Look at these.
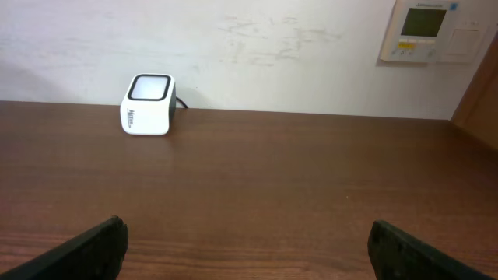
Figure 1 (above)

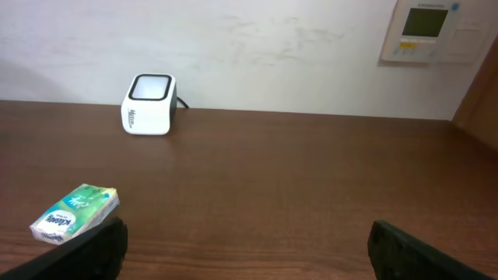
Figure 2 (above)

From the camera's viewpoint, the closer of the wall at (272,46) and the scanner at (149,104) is the scanner.
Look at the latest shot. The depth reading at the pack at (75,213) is 276 mm.
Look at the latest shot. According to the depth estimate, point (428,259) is 65 mm from the camera.
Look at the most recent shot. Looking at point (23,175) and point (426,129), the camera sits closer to point (23,175).
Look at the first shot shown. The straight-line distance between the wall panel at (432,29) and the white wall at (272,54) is 338 mm.
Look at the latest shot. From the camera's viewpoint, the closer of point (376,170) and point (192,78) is point (376,170).
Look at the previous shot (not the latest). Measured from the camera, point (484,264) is 284 mm away.
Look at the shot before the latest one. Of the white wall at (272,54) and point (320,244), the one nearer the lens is point (320,244).
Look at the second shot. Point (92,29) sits 538 mm from the camera.
